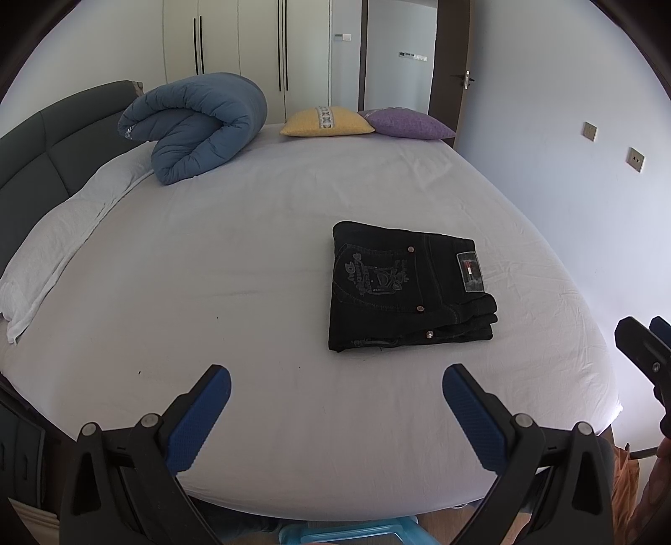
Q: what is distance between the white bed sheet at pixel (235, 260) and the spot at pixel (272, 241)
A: 0.085 m.
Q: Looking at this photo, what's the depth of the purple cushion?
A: 0.980 m.
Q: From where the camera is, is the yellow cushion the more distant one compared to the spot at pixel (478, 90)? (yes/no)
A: No.
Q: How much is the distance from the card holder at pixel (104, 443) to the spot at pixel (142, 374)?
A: Not visible.
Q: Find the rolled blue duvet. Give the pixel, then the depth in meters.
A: (196, 125), 0.751 m
